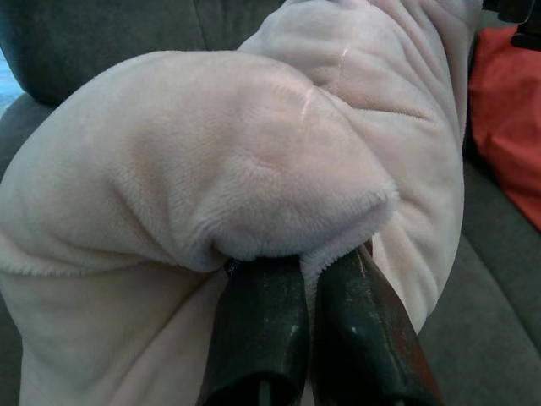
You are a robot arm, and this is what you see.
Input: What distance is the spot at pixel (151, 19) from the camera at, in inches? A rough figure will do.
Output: 19 in
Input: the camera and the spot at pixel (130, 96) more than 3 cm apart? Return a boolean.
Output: true
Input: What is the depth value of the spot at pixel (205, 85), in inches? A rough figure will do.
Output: 3 in
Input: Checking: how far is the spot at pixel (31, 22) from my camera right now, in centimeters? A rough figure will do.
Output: 45 cm
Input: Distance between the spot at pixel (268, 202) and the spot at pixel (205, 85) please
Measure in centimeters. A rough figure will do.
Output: 3 cm
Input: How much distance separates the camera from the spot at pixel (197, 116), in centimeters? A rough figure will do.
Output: 7 cm
